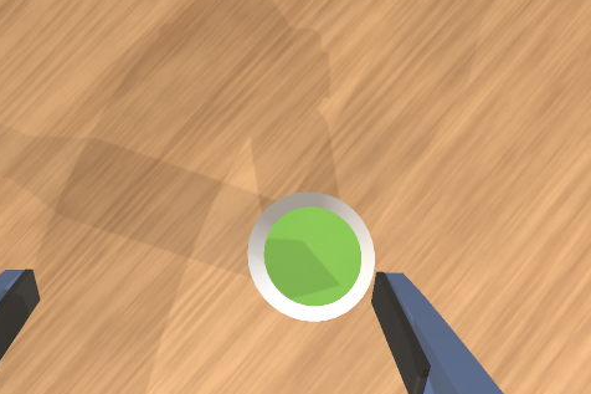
- Fingertips: closer than 7 centimetres to the bottle? Format: JSON
- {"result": true}
